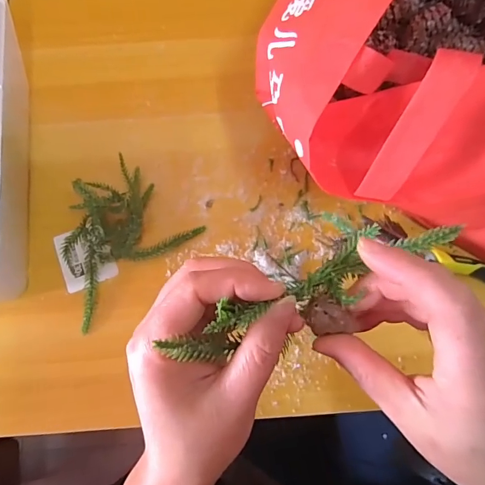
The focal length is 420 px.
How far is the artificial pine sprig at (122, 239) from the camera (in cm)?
37.8
